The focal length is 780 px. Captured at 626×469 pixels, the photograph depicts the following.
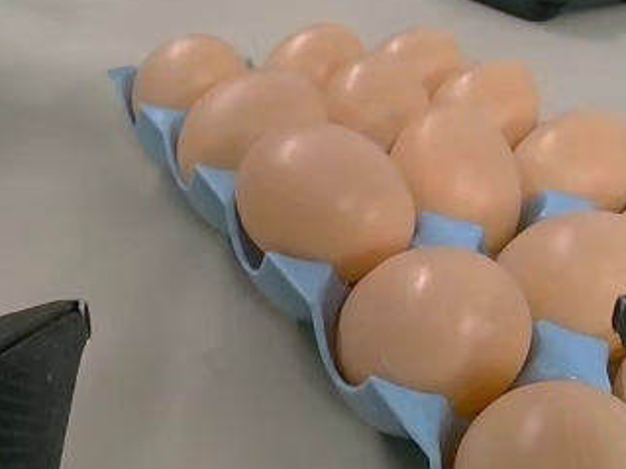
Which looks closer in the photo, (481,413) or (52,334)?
(52,334)

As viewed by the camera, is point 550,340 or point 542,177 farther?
point 542,177

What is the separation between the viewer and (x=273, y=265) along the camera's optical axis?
205mm

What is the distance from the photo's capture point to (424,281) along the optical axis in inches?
7.15

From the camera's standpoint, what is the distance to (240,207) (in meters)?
0.21

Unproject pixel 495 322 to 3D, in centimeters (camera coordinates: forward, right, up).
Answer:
(17.7, 4.2, -2.0)

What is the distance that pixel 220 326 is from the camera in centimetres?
22.5

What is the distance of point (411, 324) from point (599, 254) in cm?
6.1

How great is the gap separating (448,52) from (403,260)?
166 millimetres

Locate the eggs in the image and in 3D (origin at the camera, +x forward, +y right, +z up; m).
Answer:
[436, 328], at (0.176, 0.028, -0.021)

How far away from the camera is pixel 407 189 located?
221mm

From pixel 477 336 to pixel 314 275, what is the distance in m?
0.05

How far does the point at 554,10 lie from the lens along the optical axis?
56.6cm

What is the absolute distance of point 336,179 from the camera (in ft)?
0.67

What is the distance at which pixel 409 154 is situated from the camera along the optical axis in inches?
9.50

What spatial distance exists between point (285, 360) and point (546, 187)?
0.354 feet

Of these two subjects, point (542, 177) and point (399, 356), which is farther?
point (542, 177)

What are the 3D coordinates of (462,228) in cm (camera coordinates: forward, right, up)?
(22.1, 4.3, 0.2)
